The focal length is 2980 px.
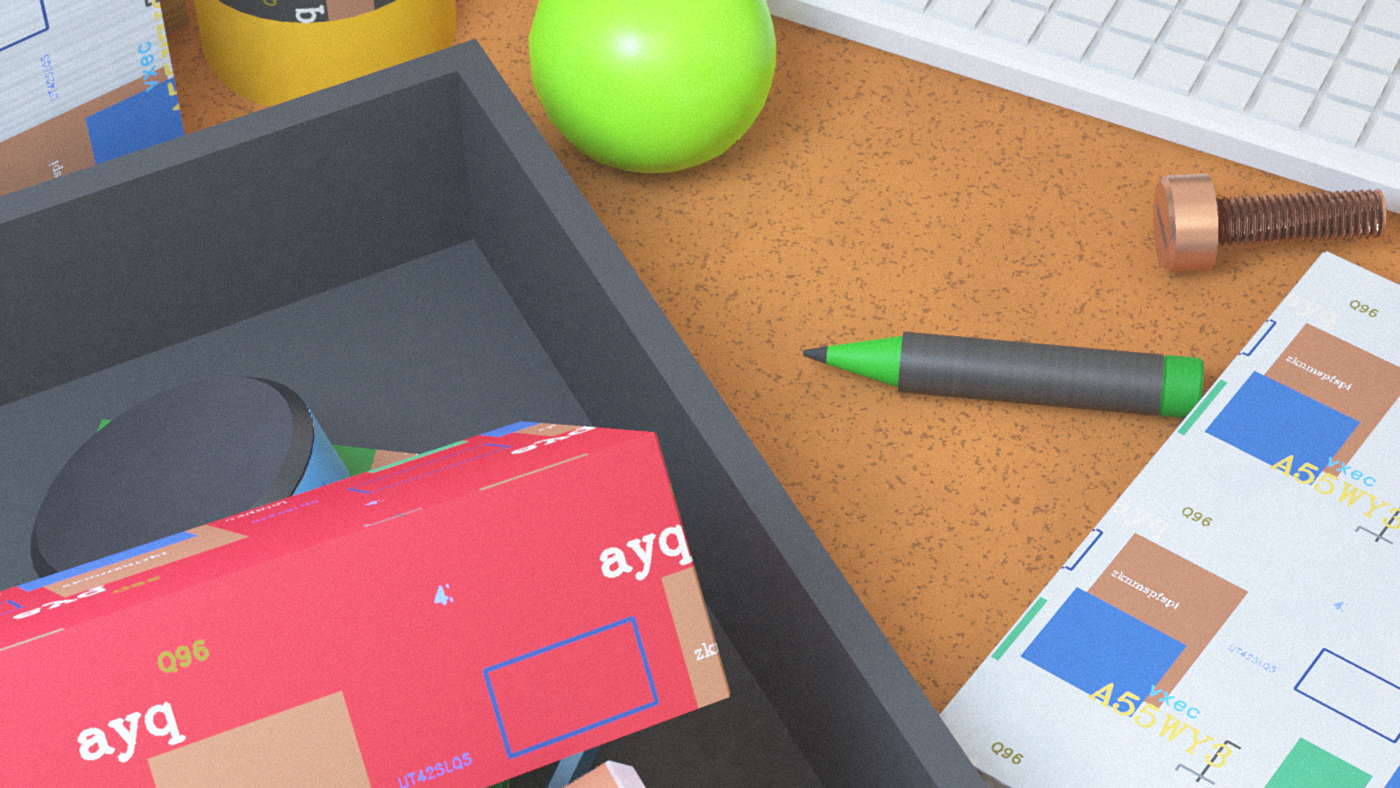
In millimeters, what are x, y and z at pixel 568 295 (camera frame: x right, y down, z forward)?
(-39, -29, 875)

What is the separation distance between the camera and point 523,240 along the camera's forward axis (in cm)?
90.0

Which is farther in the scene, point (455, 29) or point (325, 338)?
point (455, 29)

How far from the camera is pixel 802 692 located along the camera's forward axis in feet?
2.623

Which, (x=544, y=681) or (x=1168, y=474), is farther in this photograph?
(x=1168, y=474)

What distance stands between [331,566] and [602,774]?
0.076 meters

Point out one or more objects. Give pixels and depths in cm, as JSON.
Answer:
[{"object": "bolt", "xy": [1253, 219], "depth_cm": 93.4}]

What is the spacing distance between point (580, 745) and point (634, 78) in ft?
0.986

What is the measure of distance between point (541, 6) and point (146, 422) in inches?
8.21

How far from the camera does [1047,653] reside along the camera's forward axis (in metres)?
0.821

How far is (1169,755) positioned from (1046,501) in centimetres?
10.9

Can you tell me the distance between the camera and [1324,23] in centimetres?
99.9

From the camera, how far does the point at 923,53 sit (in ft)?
3.306

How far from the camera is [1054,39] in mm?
995

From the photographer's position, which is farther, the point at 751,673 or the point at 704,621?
the point at 751,673

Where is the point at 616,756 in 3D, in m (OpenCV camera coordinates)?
(-0.023, 0.100, 0.819)

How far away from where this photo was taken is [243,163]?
887mm

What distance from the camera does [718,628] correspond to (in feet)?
2.784
